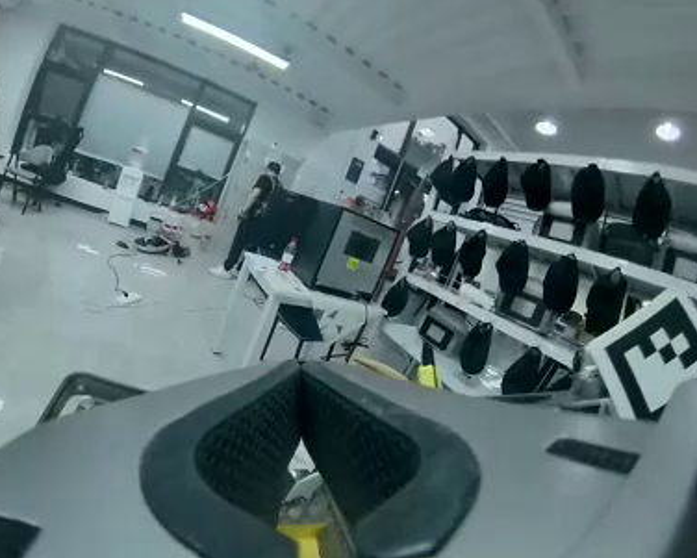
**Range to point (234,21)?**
approx. 6.7 feet

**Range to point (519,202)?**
approx. 5.3 feet

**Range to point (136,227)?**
approx. 10.3 feet

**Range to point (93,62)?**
approx. 7.1 feet

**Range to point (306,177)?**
approx. 14.5 feet

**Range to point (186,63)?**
approx. 9.2 feet

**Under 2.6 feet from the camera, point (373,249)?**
no

